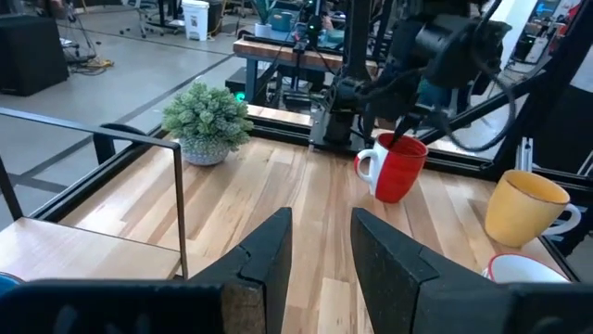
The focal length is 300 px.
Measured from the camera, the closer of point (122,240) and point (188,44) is point (122,240).
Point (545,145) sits 102.8 in from the camera.
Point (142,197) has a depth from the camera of 18.4 in.
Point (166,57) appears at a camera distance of 166.4 in.
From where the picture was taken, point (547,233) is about 18.6 in away.
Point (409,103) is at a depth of 17.1 in.
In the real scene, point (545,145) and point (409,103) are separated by 116.7 in, point to point.
